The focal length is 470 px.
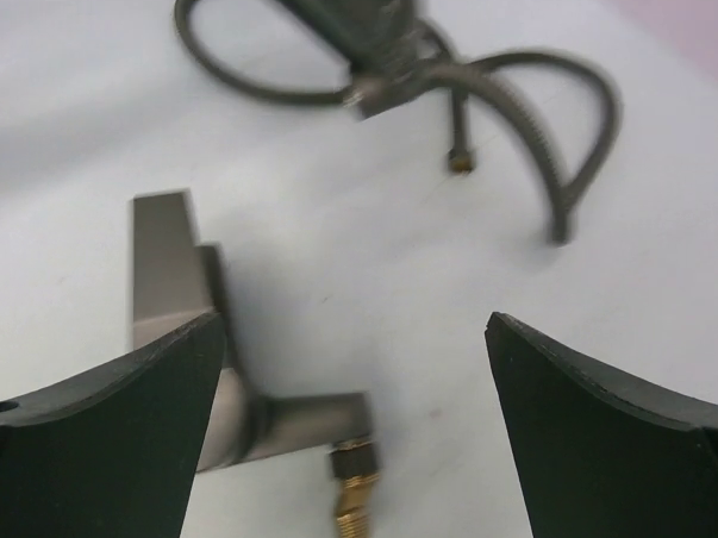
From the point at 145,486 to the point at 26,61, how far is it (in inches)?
17.82

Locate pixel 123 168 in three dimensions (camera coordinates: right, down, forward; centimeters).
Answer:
(-18.3, -7.8, 35.9)

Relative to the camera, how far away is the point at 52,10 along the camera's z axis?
17.05 inches

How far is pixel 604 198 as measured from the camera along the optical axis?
388mm

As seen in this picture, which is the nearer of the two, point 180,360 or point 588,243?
point 180,360

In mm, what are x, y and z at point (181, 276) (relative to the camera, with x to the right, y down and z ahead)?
(-79, 3, 207)

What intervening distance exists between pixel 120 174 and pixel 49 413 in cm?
32.8

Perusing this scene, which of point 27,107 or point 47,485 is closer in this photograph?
point 47,485

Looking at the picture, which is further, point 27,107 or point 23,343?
point 27,107

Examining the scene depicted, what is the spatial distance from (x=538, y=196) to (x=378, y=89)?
0.245 meters

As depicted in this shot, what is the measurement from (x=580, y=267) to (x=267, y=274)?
0.235 m

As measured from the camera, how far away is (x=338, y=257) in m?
0.340

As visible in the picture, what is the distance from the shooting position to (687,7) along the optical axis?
0.464 m

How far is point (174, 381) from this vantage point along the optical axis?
0.110 meters

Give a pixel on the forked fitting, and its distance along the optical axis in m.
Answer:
(168, 280), 0.206 m

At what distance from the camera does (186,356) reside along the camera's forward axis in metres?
0.118

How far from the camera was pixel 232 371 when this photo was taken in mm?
206

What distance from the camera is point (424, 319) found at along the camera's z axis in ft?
1.060
